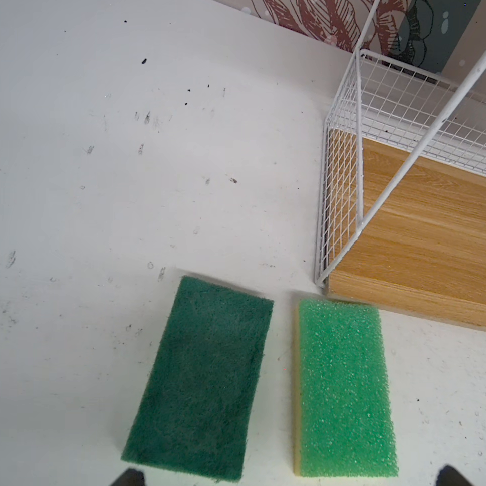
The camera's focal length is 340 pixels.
In a left-right mirrored copy of the photo, which side of the shelved green sponge near 344,443 is the dark green sponge near 187,435 on, right or left?
right
Claim one: the shelved green sponge near 344,443 sits left of the dark green sponge near 187,435. Claim two: the shelved green sponge near 344,443 sits right of the dark green sponge near 187,435. Which claim is false, the second claim or the first claim?
the first claim
